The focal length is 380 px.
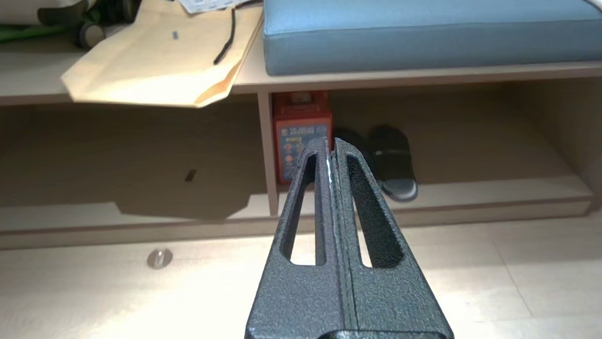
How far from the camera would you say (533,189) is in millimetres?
962

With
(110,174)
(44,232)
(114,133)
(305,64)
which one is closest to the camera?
(305,64)

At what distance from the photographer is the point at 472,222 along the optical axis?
97.5 cm

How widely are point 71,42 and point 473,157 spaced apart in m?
1.024

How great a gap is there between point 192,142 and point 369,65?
62.0cm

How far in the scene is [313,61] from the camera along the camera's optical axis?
673 mm

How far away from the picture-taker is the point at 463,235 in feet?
3.125

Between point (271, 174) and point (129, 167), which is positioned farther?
point (129, 167)

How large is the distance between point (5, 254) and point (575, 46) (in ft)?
4.305

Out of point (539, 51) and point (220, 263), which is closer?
point (539, 51)

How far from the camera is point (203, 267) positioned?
890 millimetres

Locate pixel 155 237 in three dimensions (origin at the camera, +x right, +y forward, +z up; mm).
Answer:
(-355, 928, -164)

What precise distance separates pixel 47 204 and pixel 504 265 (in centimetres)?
111.6

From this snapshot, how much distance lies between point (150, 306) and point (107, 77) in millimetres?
482

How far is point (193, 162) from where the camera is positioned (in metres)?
1.048

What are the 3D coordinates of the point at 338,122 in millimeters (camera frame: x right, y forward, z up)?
(115, 1164, 144)

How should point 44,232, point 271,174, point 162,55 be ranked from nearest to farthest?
point 162,55, point 271,174, point 44,232

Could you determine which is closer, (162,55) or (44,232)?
(162,55)

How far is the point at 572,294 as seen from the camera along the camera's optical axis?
83.3cm

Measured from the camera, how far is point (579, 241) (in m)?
0.935

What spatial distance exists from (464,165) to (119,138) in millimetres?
985

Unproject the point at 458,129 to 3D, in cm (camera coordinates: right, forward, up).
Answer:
(46.9, 113.9, 11.9)

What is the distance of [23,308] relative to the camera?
32.07 inches
